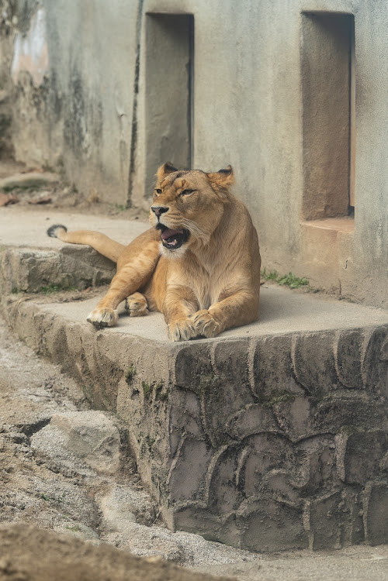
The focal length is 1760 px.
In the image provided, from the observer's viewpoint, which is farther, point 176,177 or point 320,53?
point 320,53

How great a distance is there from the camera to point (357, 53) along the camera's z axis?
11.0 meters

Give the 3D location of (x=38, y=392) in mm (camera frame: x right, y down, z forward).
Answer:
(-990, 650, 11180)

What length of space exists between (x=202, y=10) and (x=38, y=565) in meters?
9.19

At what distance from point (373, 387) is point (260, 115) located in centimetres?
328

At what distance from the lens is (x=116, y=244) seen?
12.9 m

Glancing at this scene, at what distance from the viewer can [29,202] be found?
57.9 ft

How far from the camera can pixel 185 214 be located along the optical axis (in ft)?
32.4

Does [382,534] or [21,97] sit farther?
[21,97]

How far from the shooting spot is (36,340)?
12.1 metres

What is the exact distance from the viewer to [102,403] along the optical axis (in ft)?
35.7

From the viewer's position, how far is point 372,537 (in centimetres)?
1056

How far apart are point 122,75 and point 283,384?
6977 millimetres

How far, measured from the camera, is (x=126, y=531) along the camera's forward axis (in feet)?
29.0

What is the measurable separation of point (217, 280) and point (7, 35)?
36.9 feet

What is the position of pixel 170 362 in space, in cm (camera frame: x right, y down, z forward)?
(-13, 38, 929)

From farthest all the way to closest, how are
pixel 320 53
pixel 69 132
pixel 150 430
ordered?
pixel 69 132
pixel 320 53
pixel 150 430

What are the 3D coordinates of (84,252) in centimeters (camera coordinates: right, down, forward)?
(-81, -28, 1298)

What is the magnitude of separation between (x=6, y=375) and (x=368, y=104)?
9.63ft

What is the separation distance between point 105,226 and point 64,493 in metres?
5.99

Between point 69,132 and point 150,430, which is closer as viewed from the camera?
point 150,430

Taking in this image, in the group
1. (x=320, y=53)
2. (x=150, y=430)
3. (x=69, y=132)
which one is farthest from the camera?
(x=69, y=132)

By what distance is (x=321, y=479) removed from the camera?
10258mm
